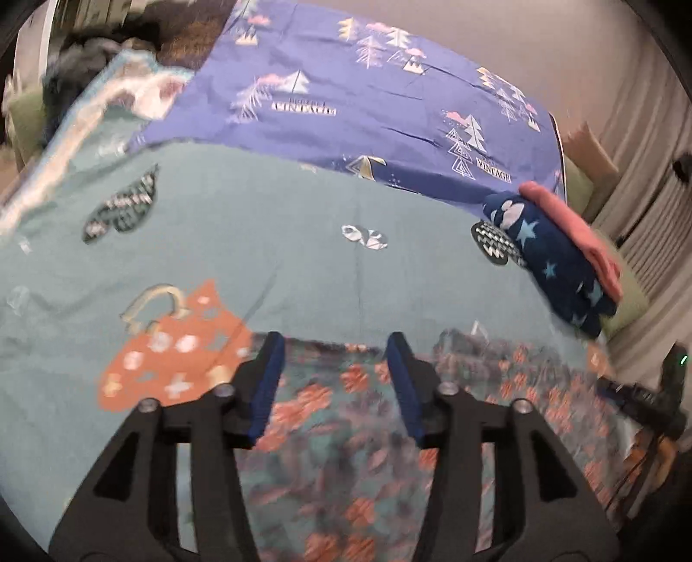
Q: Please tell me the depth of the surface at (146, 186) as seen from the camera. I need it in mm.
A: About 314 millimetres from the camera.
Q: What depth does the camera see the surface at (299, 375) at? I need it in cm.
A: 15.0 centimetres from the camera.
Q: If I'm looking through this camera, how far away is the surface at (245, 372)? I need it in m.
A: Looks like 0.090 metres.
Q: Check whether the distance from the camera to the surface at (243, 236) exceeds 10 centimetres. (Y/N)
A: Y
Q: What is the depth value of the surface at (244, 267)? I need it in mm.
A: It's 217 millimetres away.
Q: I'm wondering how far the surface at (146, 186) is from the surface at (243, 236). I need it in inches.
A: My estimate is 9.0 inches.
